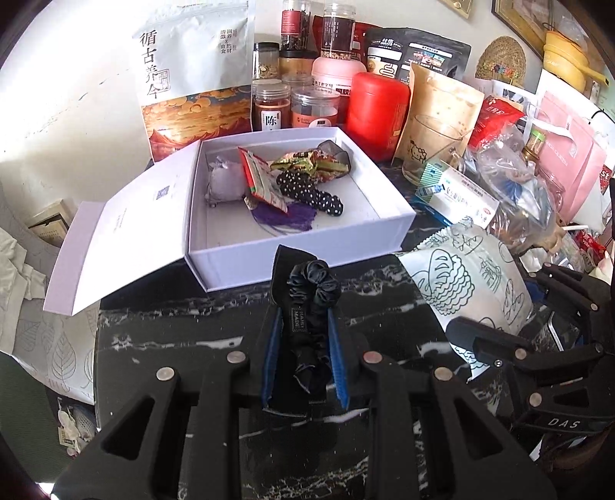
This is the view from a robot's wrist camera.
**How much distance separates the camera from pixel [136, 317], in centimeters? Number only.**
19.5

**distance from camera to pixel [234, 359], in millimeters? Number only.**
73

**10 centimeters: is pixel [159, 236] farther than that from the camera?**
Yes

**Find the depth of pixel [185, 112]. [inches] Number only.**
10.9

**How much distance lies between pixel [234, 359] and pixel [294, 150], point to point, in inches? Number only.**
14.3

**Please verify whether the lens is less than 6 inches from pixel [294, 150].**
No

